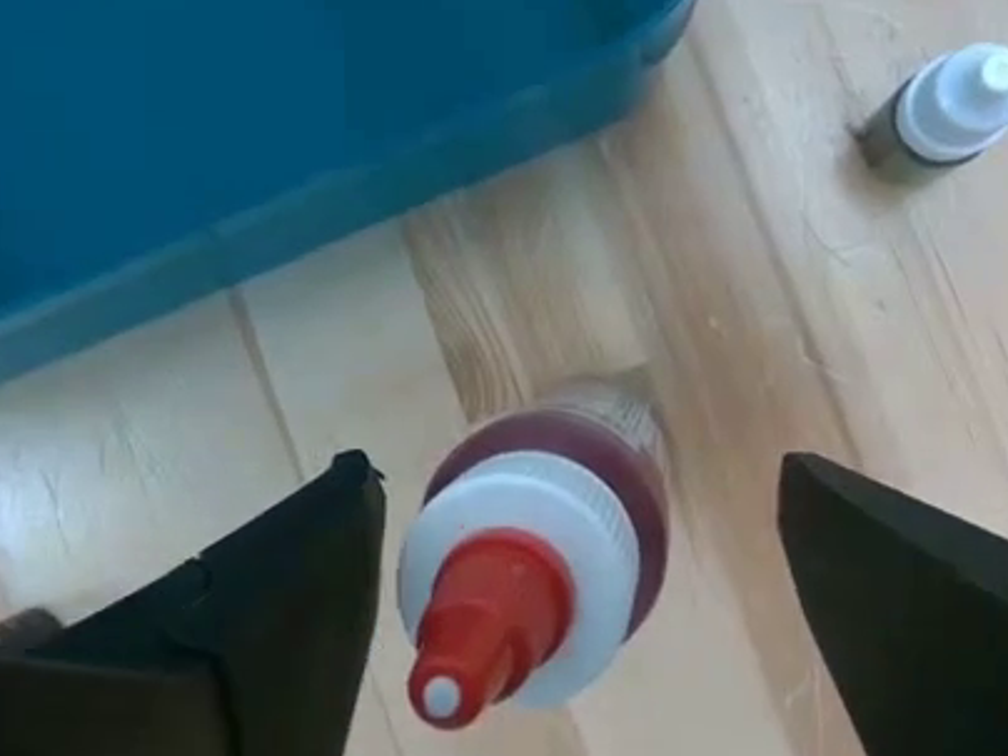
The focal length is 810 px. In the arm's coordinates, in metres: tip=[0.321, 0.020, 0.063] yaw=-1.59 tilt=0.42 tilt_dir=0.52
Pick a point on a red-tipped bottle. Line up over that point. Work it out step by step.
Red-tipped bottle: at (530, 552)
Spot straight below the gripper: (586, 481)
Error right in the image ≈ -0.002 m
Error up in the image ≈ -0.003 m
Image right, in the arm's axes = (cos(yaw), sin(yaw)) = (cos(-1.59), sin(-1.59)) = (-0.019, -1.000)
Image up, in the arm's axes = (-sin(yaw), cos(yaw)) = (1.000, -0.019)
Move = error right * image right + error up * image up = -0.002 * (-0.019, -1.000) + (-0.003) * (1.000, -0.019) = (-0.003, 0.002) m
New position = tip + move = (0.321, 0.020) + (-0.003, 0.002) = (0.318, 0.022) m
Distance to move = sqrt((-0.003)^2 + 0.002^2) = 0.004 m
Lined up before the move (within 0.02 m)? 0.004 < 0.02, so yes
